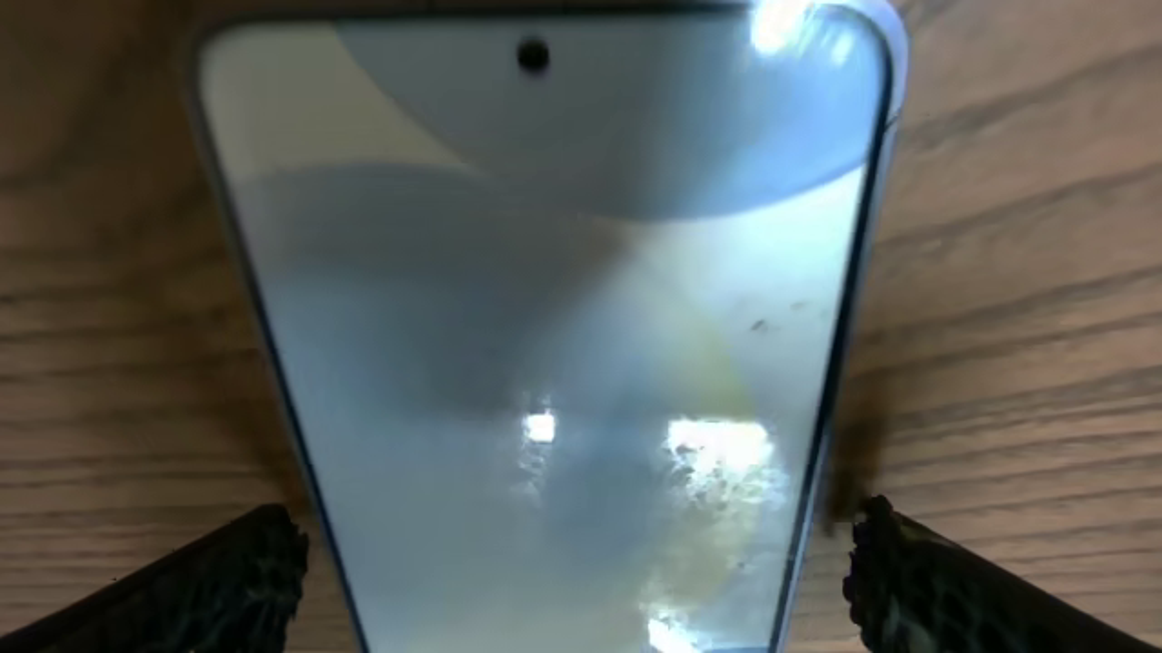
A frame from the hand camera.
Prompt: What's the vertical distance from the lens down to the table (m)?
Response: About 0.075 meters.

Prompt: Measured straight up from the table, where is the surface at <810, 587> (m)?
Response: About 0.000 meters.

